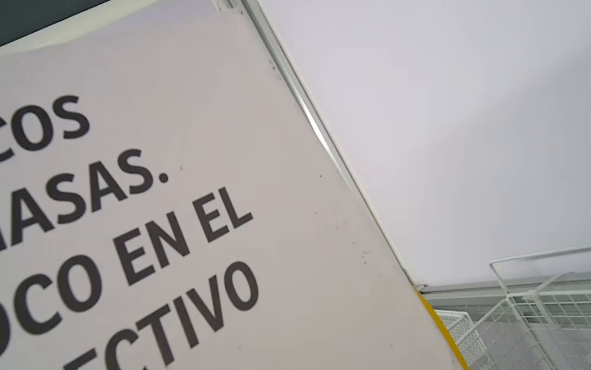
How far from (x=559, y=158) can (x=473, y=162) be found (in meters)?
0.076

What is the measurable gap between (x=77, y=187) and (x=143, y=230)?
23mm

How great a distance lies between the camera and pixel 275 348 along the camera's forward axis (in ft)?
0.410

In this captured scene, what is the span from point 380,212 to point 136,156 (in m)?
0.495

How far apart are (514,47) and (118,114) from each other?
324mm

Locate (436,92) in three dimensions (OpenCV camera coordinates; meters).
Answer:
(0.130, -0.079, 0.432)

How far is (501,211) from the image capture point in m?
0.422

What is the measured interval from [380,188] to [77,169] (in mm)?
487

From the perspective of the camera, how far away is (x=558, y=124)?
1.153 feet

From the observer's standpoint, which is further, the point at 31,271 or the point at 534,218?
the point at 534,218

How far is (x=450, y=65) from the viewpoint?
408 mm

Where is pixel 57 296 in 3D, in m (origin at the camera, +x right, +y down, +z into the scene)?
(-0.065, 0.028, 0.096)

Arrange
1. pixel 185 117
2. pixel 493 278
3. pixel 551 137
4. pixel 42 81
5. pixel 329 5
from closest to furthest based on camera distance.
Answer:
1. pixel 42 81
2. pixel 185 117
3. pixel 551 137
4. pixel 493 278
5. pixel 329 5

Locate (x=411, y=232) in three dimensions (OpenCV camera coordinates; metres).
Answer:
(0.144, 0.061, 0.548)

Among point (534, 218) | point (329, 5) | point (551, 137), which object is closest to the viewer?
point (551, 137)

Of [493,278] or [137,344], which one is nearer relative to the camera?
[137,344]

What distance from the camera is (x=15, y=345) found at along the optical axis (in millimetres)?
86

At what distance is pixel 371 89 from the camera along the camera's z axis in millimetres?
505

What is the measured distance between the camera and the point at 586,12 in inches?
12.25

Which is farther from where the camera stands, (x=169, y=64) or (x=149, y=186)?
(x=169, y=64)

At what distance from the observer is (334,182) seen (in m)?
0.168

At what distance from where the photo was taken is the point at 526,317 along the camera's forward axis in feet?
1.345

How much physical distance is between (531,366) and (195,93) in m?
0.412
